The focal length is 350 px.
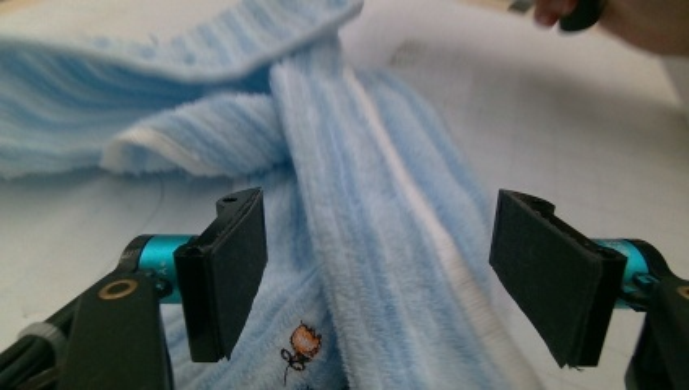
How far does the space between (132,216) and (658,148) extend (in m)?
0.31

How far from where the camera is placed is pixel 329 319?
0.386ft

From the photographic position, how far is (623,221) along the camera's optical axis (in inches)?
7.23

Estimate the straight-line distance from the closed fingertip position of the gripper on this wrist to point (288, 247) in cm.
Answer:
5.1

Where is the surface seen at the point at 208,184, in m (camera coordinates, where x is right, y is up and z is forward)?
(-0.067, 0.005, 0.174)

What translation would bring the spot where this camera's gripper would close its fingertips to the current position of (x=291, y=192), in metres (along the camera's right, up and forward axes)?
(-0.036, 0.009, 0.059)

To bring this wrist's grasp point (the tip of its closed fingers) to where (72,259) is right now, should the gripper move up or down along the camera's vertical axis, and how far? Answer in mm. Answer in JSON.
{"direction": "down", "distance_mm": 19}

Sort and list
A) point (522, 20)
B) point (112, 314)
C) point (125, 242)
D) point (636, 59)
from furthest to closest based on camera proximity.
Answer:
point (522, 20)
point (636, 59)
point (125, 242)
point (112, 314)

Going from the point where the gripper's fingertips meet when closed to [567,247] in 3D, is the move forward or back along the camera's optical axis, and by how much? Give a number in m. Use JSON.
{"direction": "back", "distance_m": 0.040}

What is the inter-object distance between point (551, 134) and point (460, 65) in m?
0.09

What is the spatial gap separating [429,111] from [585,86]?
14.6 cm

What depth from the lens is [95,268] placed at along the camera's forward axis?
0.14 m

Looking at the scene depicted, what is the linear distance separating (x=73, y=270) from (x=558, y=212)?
8.88 inches

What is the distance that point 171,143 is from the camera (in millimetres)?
153

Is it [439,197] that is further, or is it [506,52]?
[506,52]

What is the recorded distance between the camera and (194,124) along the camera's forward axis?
15.6 cm

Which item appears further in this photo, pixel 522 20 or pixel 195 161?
pixel 522 20

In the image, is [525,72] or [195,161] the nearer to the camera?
[195,161]

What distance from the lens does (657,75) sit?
0.987 ft

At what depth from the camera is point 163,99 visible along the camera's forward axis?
0.18 meters

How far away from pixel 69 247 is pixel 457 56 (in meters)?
0.29

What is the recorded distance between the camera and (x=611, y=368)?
13.3 cm

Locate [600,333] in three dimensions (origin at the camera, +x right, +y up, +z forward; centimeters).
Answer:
(5.0, -2.7, 6.8)

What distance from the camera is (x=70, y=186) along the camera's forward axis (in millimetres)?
166

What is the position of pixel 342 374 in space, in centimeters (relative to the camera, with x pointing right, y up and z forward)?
(-0.1, -5.2, 10.2)

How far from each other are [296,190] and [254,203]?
8.3 centimetres

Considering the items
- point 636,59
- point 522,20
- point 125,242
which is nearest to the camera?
point 125,242
